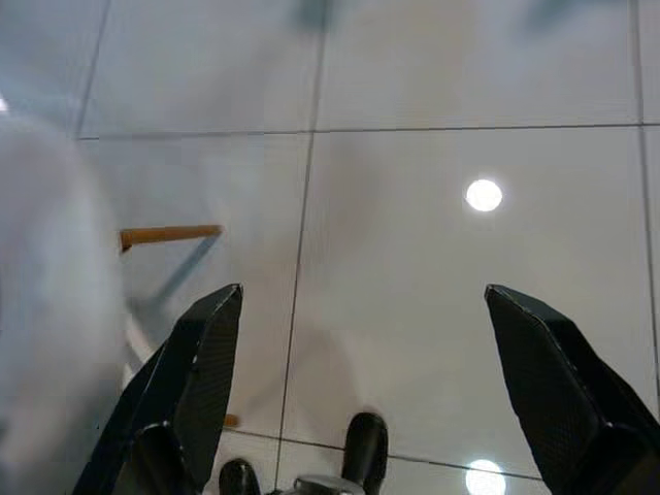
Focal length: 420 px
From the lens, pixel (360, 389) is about 683 mm away.
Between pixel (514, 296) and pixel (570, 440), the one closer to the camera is pixel (570, 440).
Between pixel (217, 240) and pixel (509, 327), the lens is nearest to pixel (509, 327).
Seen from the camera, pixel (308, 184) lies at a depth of 802 mm.
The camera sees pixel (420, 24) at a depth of 837 mm.
